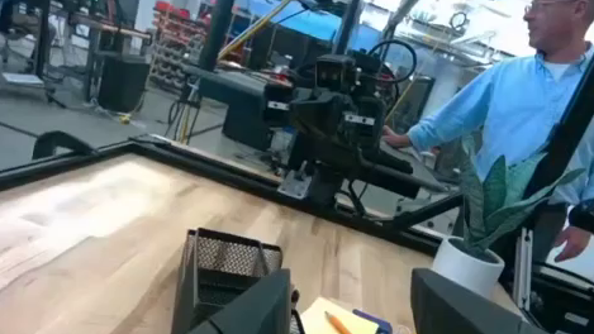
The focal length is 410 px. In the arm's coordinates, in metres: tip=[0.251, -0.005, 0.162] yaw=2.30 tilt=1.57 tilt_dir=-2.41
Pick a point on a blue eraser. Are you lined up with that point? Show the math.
Blue eraser: pixel (385, 327)
Where the gripper would land if it went straight down: below the image
Error right in the image ≈ 0.136 m
Error up in the image ≈ 0.297 m
Image right, in the arm's axes = (cos(yaw), sin(yaw)) = (cos(2.30), sin(2.30)) = (-0.666, 0.746)
Image up, in the arm's axes = (-sin(yaw), cos(yaw)) = (-0.746, -0.666)
Move = error right × image right + error up × image up = 0.136 × (-0.666, 0.746) + 0.297 × (-0.746, -0.666) = (-0.312, -0.096) m
Target = tip + move = (0.251, -0.005) + (-0.312, -0.096) = (-0.061, -0.101) m
Length of the move = √((-0.312)² + (-0.096)²) = 0.326 m
Lined up (within 0.02 m)? 0.326 ≥ 0.02, so no
